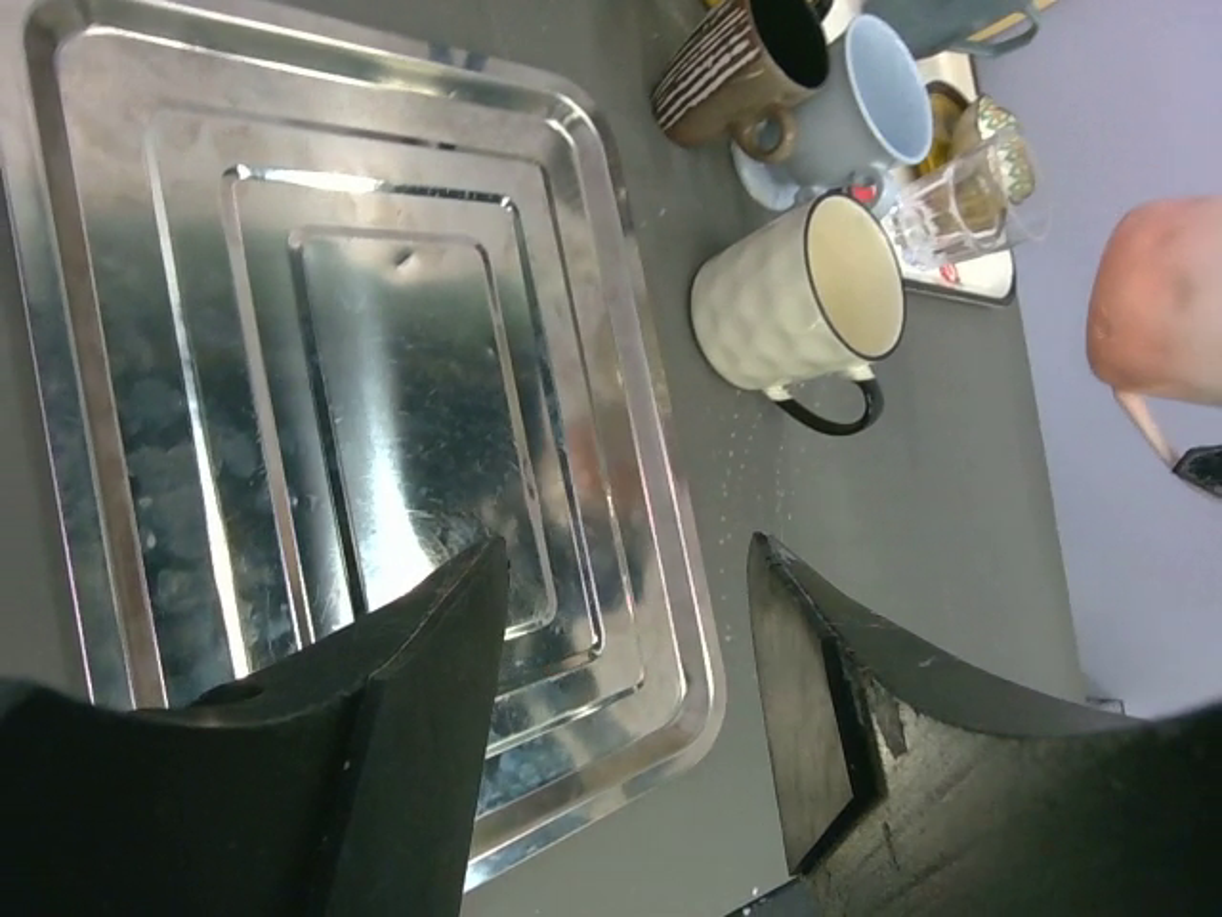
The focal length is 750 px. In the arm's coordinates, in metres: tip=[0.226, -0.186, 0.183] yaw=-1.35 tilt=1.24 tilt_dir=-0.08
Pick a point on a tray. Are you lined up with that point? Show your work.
Tray: pixel (340, 339)
Where the gripper would land if it went straight down: (336, 602)
Offset right in the picture ~ -0.010 m
Offset up in the picture ~ 0.102 m
Picture right, in the arm's axes = (cos(yaw), sin(yaw)) = (cos(-1.35), sin(-1.35)) = (0.219, -0.976)
Picture up, in the arm's axes = (-sin(yaw), cos(yaw)) = (0.976, 0.219)
Move = offset right * picture right + offset up * picture up = -0.010 * (0.219, -0.976) + 0.102 * (0.976, 0.219) = (0.097, 0.032) m
Goal = tip + move = (0.226, -0.186) + (0.097, 0.032) = (0.323, -0.154) m
Distance to move = sqrt(0.097**2 + 0.032**2) = 0.102 m
Lined up (within 0.02 m)? 0.102 >= 0.02, so no
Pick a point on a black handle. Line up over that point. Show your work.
Black handle: pixel (871, 392)
Where the gripper would land if it went straight down: (336, 602)
Offset right in the picture ~ 0.240 m
Offset up in the picture ~ 0.114 m
Picture right, in the arm's axes = (cos(yaw), sin(yaw)) = (cos(-1.35), sin(-1.35)) = (0.219, -0.976)
Picture up, in the arm's axes = (-sin(yaw), cos(yaw)) = (0.976, 0.219)
Move = offset right * picture right + offset up * picture up = 0.240 * (0.219, -0.976) + 0.114 * (0.976, 0.219) = (0.164, -0.209) m
Goal = tip + move = (0.226, -0.186) + (0.164, -0.209) = (0.390, -0.395) m
Distance to move = sqrt(0.164**2 + (-0.209)**2) = 0.266 m
Lined up before moving (within 0.02 m)? 0.266 >= 0.02, so no
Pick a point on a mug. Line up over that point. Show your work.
Mug: pixel (799, 304)
Where the gripper would land if it went straight down: (336, 602)
Offset right in the picture ~ 0.180 m
Offset up in the picture ~ 0.145 m
Picture right, in the arm's axes = (cos(yaw), sin(yaw)) = (cos(-1.35), sin(-1.35)) = (0.219, -0.976)
Picture up, in the arm's axes = (-sin(yaw), cos(yaw)) = (0.976, 0.219)
Move = offset right * picture right + offset up * picture up = 0.180 * (0.219, -0.976) + 0.145 * (0.976, 0.219) = (0.181, -0.144) m
Goal = tip + move = (0.226, -0.186) + (0.181, -0.144) = (0.407, -0.330) m
Distance to move = sqrt(0.181**2 + (-0.144)**2) = 0.231 m
Lined up before moving (within 0.02 m)? 0.231 >= 0.02, so no
